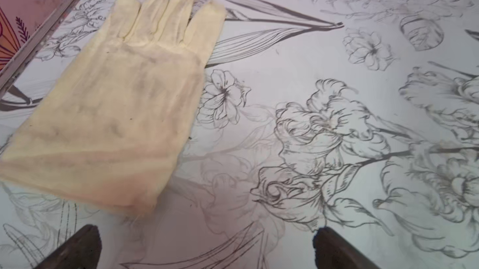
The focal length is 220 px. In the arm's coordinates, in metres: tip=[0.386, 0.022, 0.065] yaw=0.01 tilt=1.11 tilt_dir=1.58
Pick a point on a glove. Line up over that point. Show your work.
Glove: pixel (121, 98)
Going straight down, the gripper lands at: (207, 255)
Gap right in the picture ≈ -0.076 m
Gap up in the picture ≈ 0.112 m
Picture right, in the arm's axes = (cos(yaw), sin(yaw)) = (cos(0.01), sin(0.01)) = (1.000, 0.010)
Picture up, in the arm's axes = (-sin(yaw), cos(yaw)) = (-0.010, 1.000)
Move = gap right · picture right + gap up · picture up = -0.076 · (1.000, 0.010) + 0.112 · (-0.010, 1.000) = (-0.077, 0.111) m
Goal = tip + move = (0.386, 0.022) + (-0.077, 0.111) = (0.309, 0.133) m
Distance to move = √((-0.077)² + 0.111²) = 0.135 m
Lined up to begin with (within 0.02 m)? 0.135 ≥ 0.02, so no
